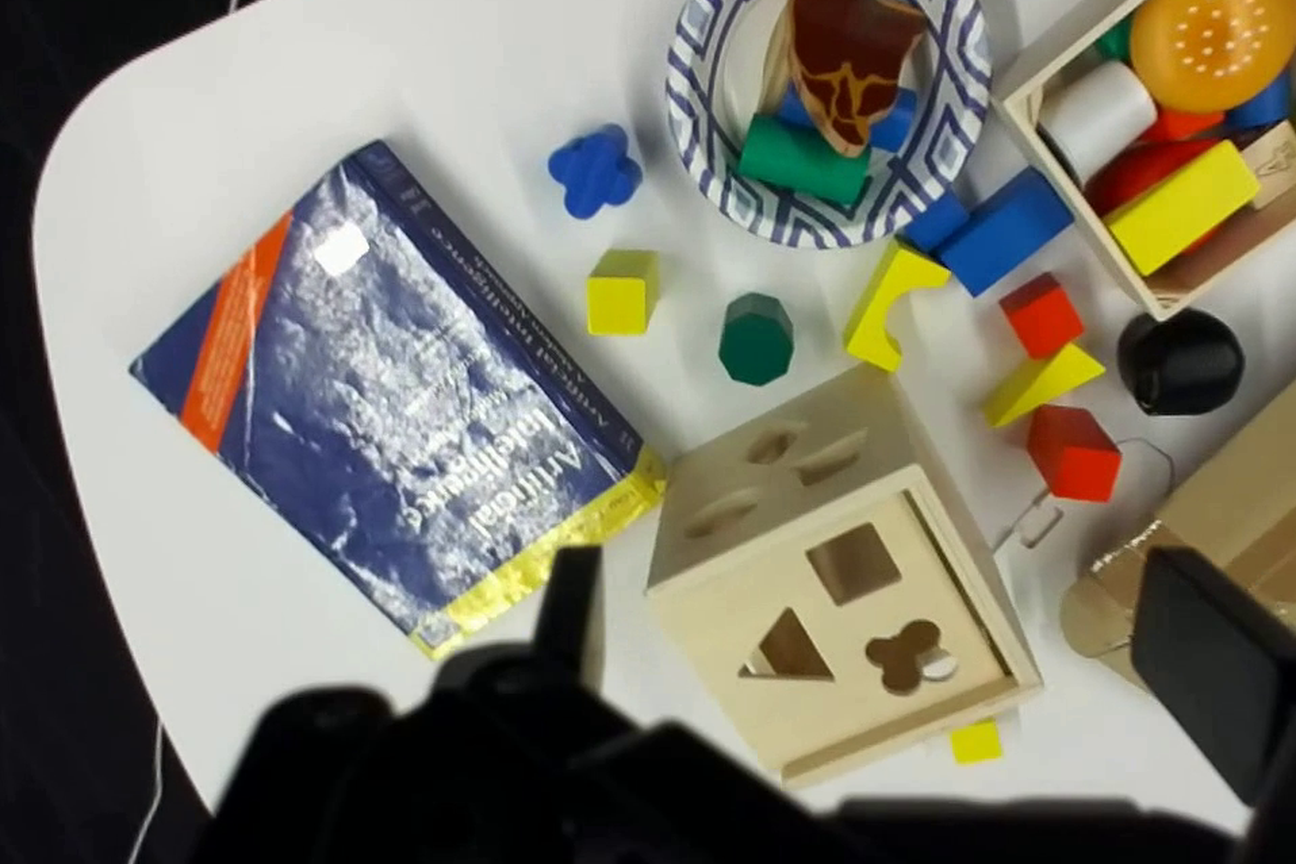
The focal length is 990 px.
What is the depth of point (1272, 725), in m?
0.125
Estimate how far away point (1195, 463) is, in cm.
57.5
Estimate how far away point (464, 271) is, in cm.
52.4
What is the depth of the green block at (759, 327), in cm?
52.7
